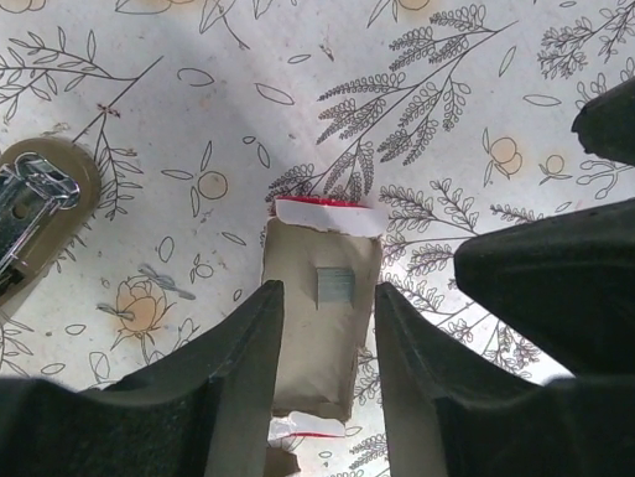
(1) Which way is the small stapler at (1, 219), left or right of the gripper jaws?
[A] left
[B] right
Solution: [A] left
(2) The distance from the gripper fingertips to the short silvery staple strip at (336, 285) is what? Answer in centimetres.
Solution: 1.4 centimetres
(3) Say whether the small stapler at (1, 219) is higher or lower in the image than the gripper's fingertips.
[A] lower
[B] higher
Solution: [B] higher
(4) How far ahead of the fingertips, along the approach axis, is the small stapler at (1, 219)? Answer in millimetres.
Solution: 5 millimetres
